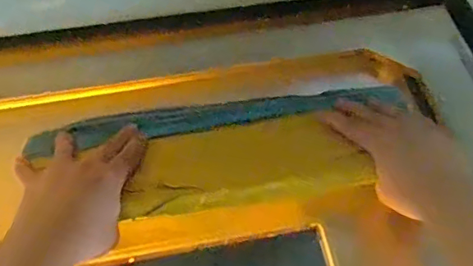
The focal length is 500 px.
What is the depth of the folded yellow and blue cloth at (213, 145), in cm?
49.9
